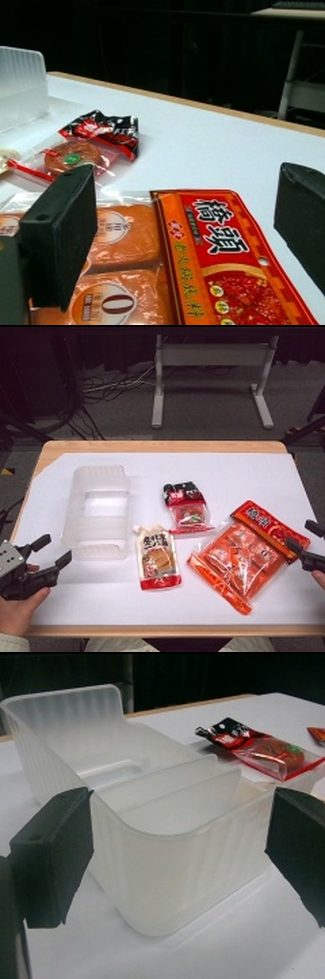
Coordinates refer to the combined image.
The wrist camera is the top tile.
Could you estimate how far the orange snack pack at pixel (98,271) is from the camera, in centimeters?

19.2

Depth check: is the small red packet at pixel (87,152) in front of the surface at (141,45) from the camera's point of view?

yes

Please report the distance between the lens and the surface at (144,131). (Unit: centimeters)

42.3

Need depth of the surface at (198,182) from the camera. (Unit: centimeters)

31.6

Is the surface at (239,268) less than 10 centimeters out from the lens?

no

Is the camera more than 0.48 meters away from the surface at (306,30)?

yes

